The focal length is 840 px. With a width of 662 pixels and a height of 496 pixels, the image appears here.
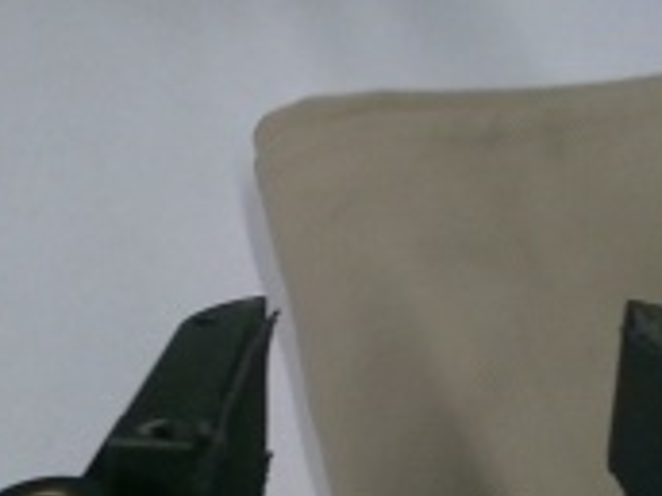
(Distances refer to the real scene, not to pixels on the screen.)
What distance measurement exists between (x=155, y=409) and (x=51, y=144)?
0.159 meters

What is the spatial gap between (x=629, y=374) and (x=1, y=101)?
0.635ft

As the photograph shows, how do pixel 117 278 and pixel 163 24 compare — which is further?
pixel 163 24

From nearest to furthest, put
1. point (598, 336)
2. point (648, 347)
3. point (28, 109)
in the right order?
point (648, 347), point (598, 336), point (28, 109)

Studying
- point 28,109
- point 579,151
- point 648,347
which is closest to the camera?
point 648,347

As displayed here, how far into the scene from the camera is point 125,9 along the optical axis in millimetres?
246

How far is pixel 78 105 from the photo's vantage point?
0.743 ft

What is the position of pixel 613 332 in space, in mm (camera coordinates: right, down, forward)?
(54, 16, 158)

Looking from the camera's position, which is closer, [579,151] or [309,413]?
[309,413]

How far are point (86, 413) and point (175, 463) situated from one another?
0.110 metres

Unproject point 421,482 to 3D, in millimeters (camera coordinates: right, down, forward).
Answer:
(16, 42, 147)

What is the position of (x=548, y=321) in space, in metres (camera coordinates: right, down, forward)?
(0.043, 0.014, 0.161)

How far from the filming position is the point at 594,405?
0.492 ft

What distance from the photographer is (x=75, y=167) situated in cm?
21.4

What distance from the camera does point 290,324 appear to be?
17.8 centimetres

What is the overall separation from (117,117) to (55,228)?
0.036 meters

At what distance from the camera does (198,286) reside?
0.186 metres

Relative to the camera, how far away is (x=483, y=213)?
178 millimetres

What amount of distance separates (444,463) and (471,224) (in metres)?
0.053

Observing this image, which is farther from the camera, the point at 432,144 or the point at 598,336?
the point at 432,144

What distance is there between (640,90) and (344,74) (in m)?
0.072

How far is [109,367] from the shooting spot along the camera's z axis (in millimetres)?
178

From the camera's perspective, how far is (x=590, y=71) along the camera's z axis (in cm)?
20.4
